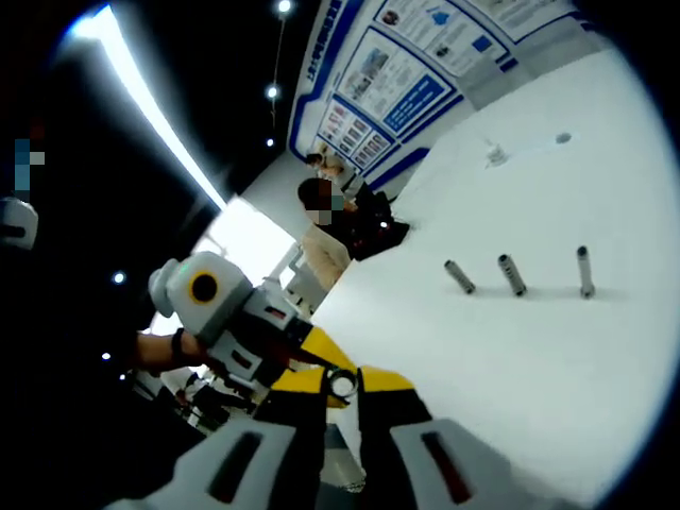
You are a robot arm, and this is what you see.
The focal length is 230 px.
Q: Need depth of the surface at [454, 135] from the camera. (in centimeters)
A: 76.3 cm.
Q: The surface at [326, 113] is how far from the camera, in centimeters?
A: Estimated at 276.6 cm.
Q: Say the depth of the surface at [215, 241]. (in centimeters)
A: The surface at [215, 241] sits about 396.4 cm away.
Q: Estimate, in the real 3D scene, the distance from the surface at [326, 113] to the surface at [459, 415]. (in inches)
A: Roughly 139.8 in in a straight line.
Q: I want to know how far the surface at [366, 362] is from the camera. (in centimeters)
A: That's 33.7 cm.
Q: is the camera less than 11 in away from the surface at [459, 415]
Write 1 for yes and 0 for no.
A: 1
